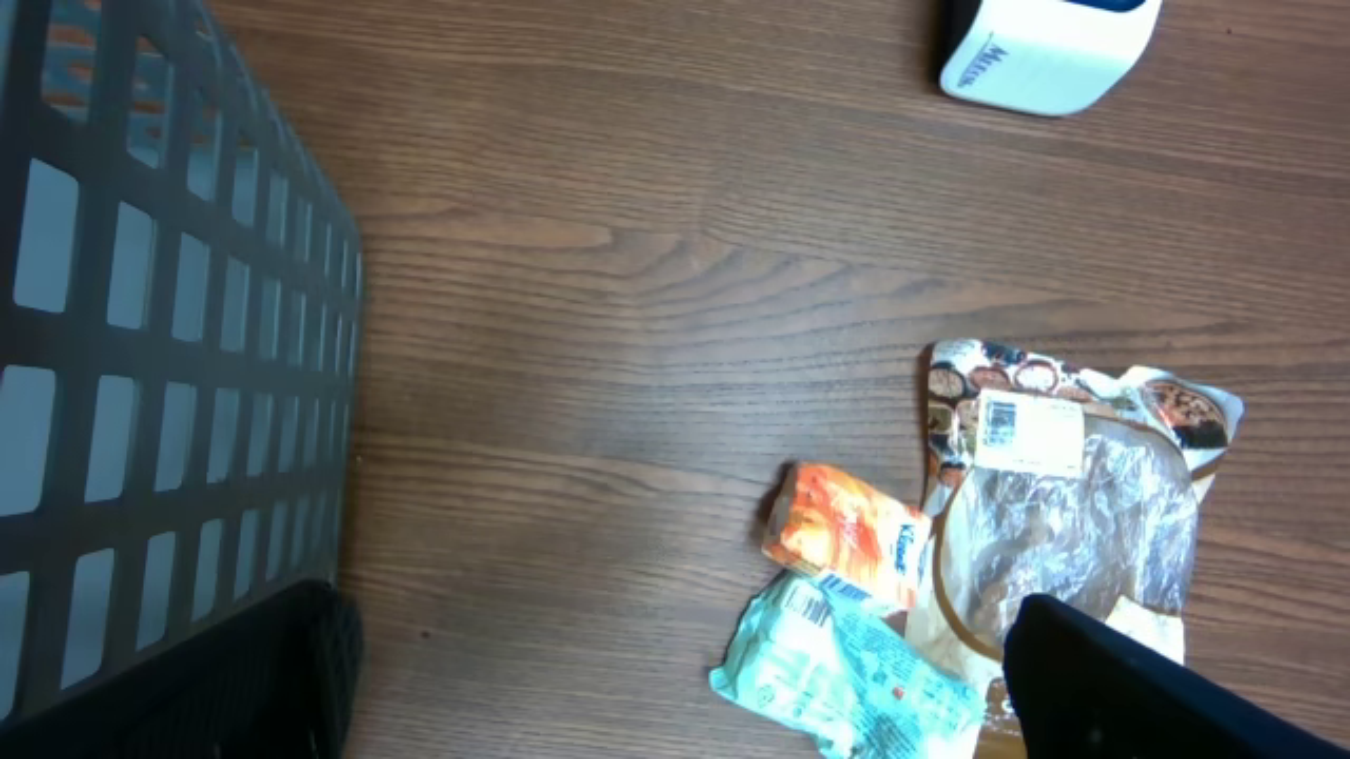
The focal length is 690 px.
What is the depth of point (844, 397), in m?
0.37
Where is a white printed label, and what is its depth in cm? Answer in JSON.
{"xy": [1028, 429], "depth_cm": 34.2}
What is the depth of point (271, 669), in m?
0.08
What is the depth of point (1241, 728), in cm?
6.0
